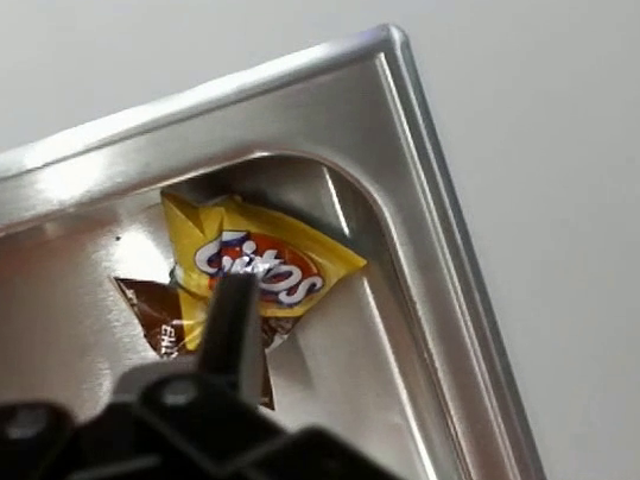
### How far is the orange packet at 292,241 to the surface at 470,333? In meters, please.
0.102

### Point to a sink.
115,130

